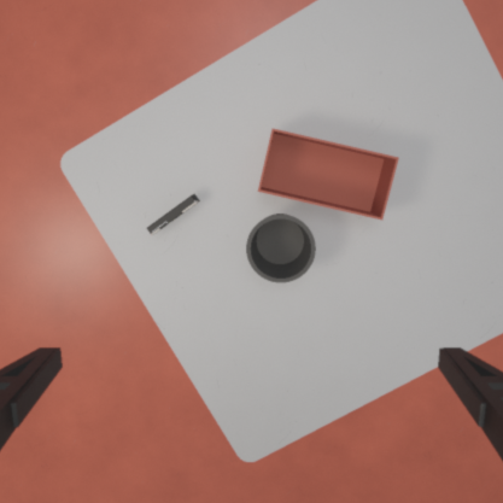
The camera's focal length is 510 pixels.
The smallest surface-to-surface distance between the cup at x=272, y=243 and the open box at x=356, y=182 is 15 mm.
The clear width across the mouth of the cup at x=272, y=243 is 56 mm.
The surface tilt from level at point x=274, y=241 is 0°.
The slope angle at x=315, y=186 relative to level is 0°.
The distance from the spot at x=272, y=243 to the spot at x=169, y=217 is 106 mm.
